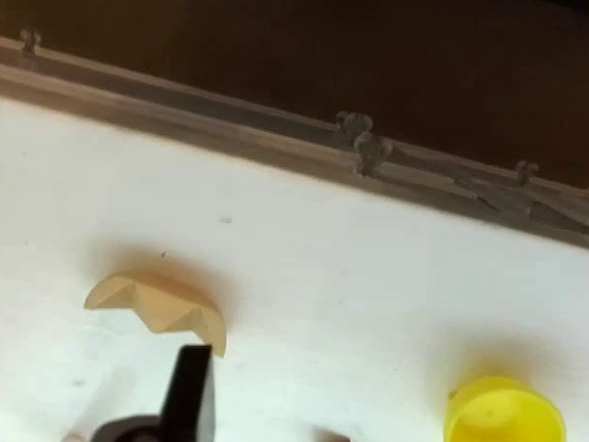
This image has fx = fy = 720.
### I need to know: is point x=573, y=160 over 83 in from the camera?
no

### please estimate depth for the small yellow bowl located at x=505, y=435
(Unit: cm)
35.7 cm

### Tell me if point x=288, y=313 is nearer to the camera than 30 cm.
no

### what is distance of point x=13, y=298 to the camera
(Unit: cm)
37.1 cm

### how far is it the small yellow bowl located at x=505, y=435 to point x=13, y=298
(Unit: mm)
263 mm

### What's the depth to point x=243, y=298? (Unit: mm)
369 mm

